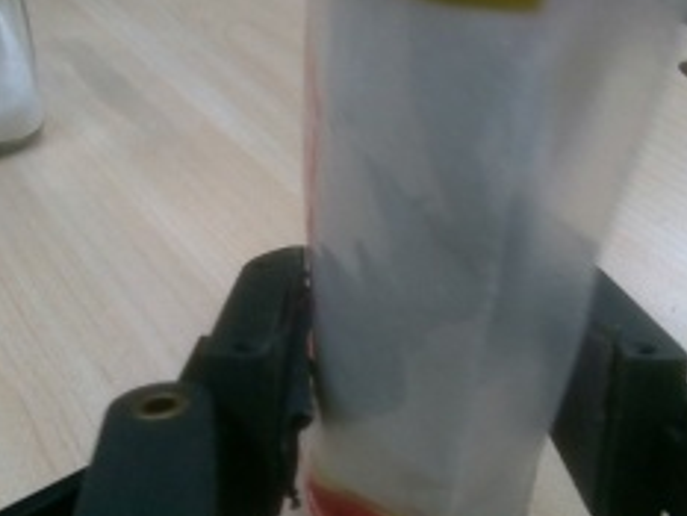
**What's the z-distance of the point at (187,311) from the camera, in centimetres? No need to be exact.**
20cm

**Report the depth value at the point at (299,84). In centimetres, please. No need to be exact.**
31cm

**Checking: how far is the point at (246,237) from my camera right now, in centimetres? No need to be exact.**
23cm

**I wonder if the point at (30,7) is further away from the camera than the point at (163,420). (Y/N)**
Y

